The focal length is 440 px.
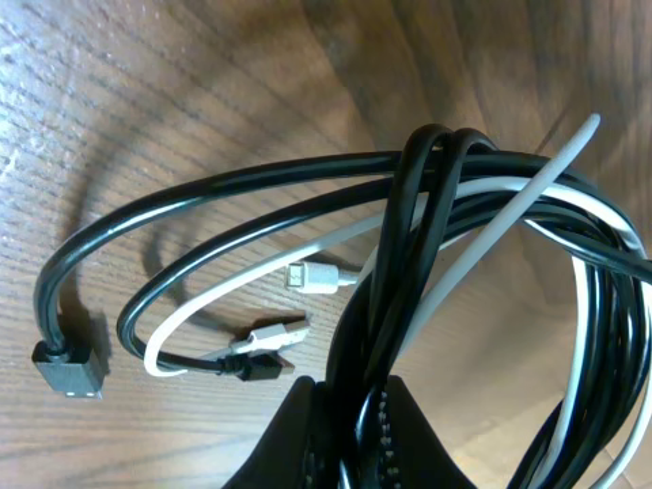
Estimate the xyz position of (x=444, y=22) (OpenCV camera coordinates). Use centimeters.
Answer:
(2.8, -5.2, 10.1)

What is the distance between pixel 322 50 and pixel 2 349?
0.417 feet

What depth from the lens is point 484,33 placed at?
108 mm

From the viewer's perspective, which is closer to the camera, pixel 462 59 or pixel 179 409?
pixel 462 59

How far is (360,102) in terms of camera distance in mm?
111

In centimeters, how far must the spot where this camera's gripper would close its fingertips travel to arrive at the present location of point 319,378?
16.2

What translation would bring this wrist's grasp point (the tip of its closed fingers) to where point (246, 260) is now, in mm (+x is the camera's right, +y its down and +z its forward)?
(-30, -29, 49)

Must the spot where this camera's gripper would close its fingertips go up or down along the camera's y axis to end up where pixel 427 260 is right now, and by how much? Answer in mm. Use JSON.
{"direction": "up", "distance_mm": 31}

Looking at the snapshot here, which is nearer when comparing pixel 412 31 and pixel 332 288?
pixel 412 31

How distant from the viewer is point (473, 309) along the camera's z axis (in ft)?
0.86

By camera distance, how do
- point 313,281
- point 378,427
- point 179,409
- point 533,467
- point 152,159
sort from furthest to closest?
1. point 179,409
2. point 313,281
3. point 533,467
4. point 152,159
5. point 378,427

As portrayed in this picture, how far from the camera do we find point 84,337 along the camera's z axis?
0.14m

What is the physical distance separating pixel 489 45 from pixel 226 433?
249 millimetres

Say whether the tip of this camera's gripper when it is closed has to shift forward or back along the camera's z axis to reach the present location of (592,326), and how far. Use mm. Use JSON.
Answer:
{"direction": "forward", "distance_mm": 20}

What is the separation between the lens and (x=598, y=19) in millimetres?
117

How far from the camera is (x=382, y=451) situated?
7.7 centimetres

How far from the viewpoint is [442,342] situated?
0.29 metres

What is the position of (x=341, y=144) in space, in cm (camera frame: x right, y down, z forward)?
(0.4, -2.7, 12.0)

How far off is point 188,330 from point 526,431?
77.8 cm

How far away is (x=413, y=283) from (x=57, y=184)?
0.261 ft

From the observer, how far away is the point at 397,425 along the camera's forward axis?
6.9cm

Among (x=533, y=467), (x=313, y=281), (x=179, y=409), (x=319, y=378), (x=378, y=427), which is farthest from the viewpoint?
(x=319, y=378)

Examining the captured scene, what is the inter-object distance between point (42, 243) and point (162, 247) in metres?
0.03

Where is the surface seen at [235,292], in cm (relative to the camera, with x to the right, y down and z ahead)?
(-3.1, 1.7, 15.6)

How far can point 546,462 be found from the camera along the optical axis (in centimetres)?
12.4

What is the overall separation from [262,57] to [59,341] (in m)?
0.10
